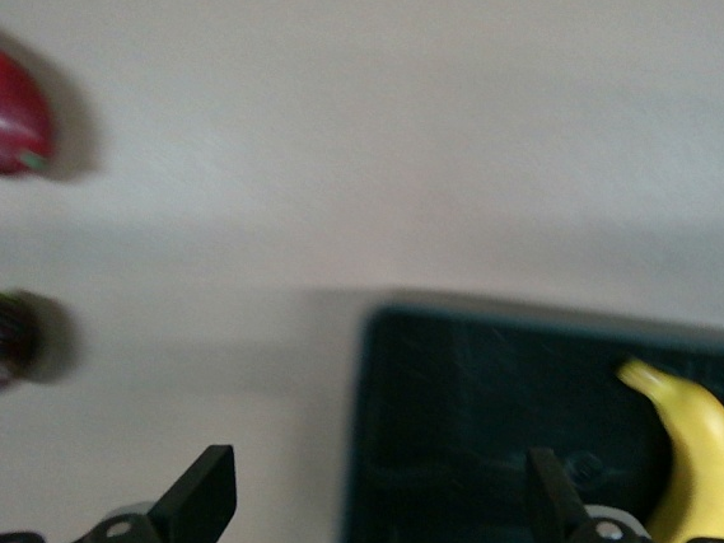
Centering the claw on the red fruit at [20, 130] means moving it 20.3 cm left and 13.9 cm up.
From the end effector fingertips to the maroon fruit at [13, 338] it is 26.3 cm.
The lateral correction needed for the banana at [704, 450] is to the right.
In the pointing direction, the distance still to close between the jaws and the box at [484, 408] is 17.0 cm.
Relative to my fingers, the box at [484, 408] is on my right.
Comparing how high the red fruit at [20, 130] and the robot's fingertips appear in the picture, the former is higher.
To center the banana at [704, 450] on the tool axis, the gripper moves 19.4 cm right and 5.2 cm down.
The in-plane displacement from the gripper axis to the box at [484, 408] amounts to 6.0 cm right and 3.5 cm down.
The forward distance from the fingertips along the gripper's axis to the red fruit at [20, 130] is 11.5 cm.
